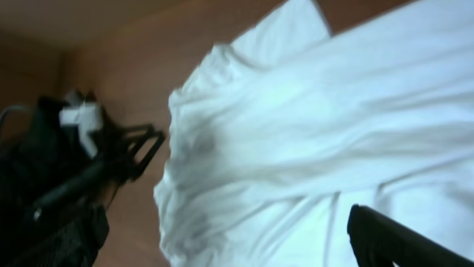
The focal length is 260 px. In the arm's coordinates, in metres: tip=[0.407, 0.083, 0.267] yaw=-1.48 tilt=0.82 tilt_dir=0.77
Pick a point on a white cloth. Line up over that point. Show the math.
White cloth: at (326, 123)
Where the gripper would land: (355, 182)
Error right in the picture ≈ -0.031 m
Error up in the picture ≈ 0.076 m
Picture right, in the arm's axes = (cos(yaw), sin(yaw)) = (cos(-1.48), sin(-1.48)) = (0.091, -0.996)
Picture up, in the arm's axes = (-sin(yaw), cos(yaw)) = (0.996, 0.091)
Move = error right · picture right + error up · picture up = -0.031 · (0.091, -0.996) + 0.076 · (0.996, 0.091) = (0.073, 0.038) m
Target = tip + move = (0.407, 0.083) + (0.073, 0.038) = (0.480, 0.121) m
Length of the move = √(0.073² + 0.038²) = 0.082 m
Lined up before moving (within 0.02 m)? 0.082 ≥ 0.02, so no
